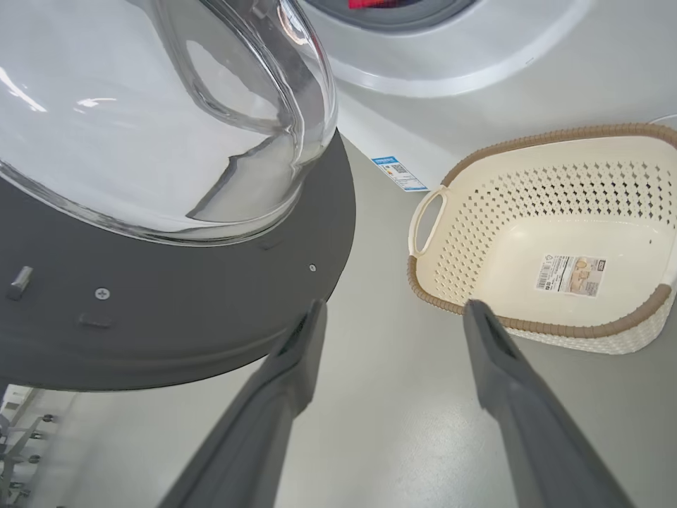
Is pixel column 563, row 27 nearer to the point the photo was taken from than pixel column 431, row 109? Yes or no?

yes

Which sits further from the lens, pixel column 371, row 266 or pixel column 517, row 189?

pixel column 371, row 266

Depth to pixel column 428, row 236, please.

48.6 cm

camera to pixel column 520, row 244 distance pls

51.9 cm

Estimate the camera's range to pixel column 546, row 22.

31.4 cm

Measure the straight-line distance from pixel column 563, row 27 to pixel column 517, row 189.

23.0 cm

